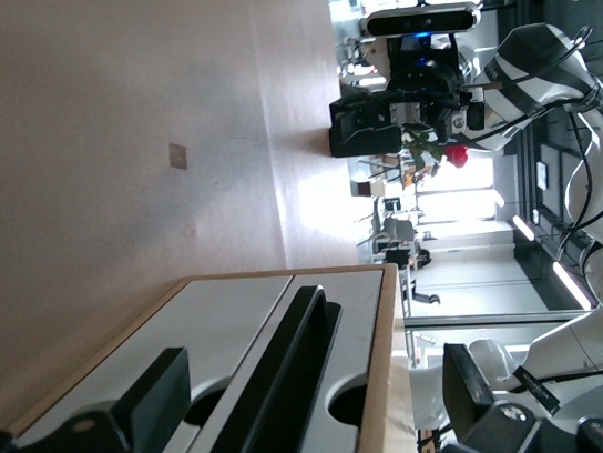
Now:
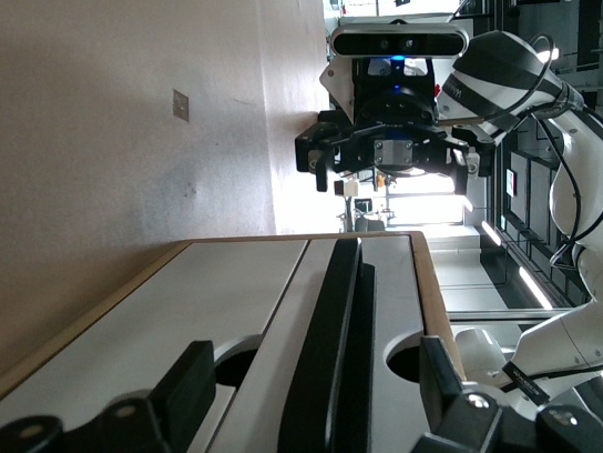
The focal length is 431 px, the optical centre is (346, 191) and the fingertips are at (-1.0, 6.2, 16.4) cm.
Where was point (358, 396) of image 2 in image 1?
[291, 439]
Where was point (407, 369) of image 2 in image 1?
[346, 408]
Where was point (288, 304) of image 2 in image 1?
[259, 345]
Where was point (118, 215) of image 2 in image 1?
[117, 264]
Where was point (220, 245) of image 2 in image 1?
[215, 283]
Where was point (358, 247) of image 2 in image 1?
[317, 292]
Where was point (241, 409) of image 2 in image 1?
[200, 446]
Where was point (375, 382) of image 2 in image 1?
[310, 424]
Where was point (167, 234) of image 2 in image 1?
[169, 275]
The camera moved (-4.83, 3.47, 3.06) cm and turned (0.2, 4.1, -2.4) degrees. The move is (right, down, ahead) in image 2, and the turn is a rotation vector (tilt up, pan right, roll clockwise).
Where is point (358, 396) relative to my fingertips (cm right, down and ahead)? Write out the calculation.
Match in image 1: (291, 439)
Lens distortion: small
Corrected for the turn = (291, 439) rotated by (-0.2, -4.1, 2.4) degrees = (249, 441)
Parallax in x = 249 - 358 = -109 px
Pixels from centre = 249 - 346 = -97 px
Depth = (focal length · move right - pixels from centre · move ahead) / parallax = (431 · (-4.83) - (-97) · 3.06) / (-109) = (-2081.73 - (-296.82)) / (-109) = -1784.91 / (-109) = 16.4 cm
Right of the camera = (x - centre x) · depth / focal length = (358 - 346) · 16.4 / 431 = 0.5 cm
Down from the camera = (y - centre y) · depth / focal length = (396 - 191) · 16.4 / 431 = 7.8 cm
Offset = (right, down, depth) - fingertips = (0.5, 7.8, 16.4) - (-1.0, 6.2, 16.4) = (1.5, 1.6, 0.0) cm
Between the fingers? maybe
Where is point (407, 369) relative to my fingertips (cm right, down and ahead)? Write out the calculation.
Match in image 1: (346, 408)
Lens distortion: small
Corrected for the turn = (346, 408) rotated by (-0.2, -4.1, 2.4) degrees = (306, 410)
Parallax in x = 306 - 407 = -101 px
Pixels from centre = 306 - 346 = -40 px
Depth = (focal length · move right - pixels from centre · move ahead) / parallax = (431 · (-4.83) - (-40) · 3.06) / (-101) = (-2081.73 - (-122.4)) / (-101) = -1959.33 / (-101) = 19.4 cm
Right of the camera = (x - centre x) · depth / focal length = (407 - 346) · 19.4 / 431 = 2.7 cm
Down from the camera = (y - centre y) · depth / focal length = (369 - 191) · 19.4 / 431 = 8.0 cm
Offset = (right, down, depth) - fingertips = (2.7, 8.0, 19.4) - (-1.0, 6.2, 16.4) = (3.7, 1.8, 3.0) cm
Between the fingers? no
